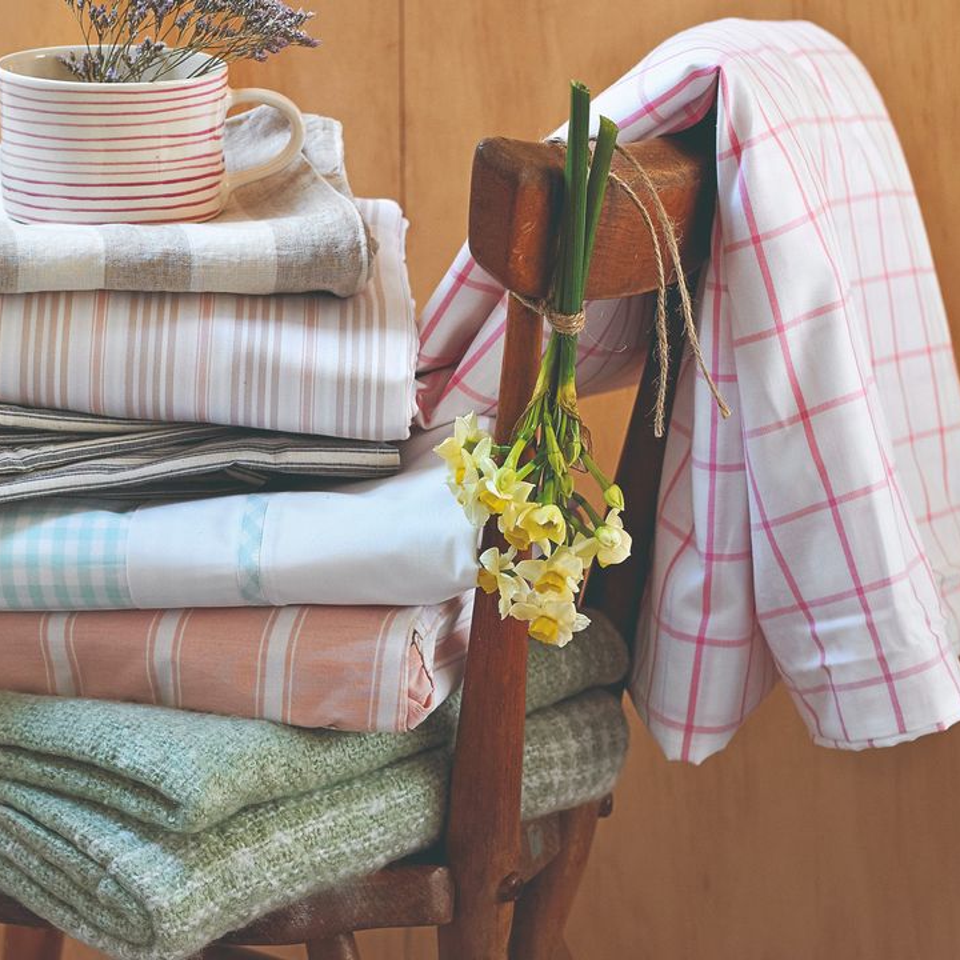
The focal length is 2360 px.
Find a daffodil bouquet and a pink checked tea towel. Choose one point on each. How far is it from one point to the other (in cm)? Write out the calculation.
Daffodil bouquet: pixel (550, 436), depth ≈ 84.6 cm
Pink checked tea towel: pixel (814, 406), depth ≈ 92.3 cm
Offset in the image plane ≈ 11.4 cm
Depth offset = 92.3 − 84.6 = 7.7 cm
Total distance = √(offset in the image plane² + depth offset²) = √(11.4² + 7.7²) = 13.8 cm
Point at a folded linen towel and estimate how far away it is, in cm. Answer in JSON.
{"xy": [96, 554], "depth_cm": 94.1}
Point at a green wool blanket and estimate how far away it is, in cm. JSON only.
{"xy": [63, 791], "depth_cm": 92.0}
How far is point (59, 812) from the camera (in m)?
0.908
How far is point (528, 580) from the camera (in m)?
0.850
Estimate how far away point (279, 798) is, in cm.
91.6
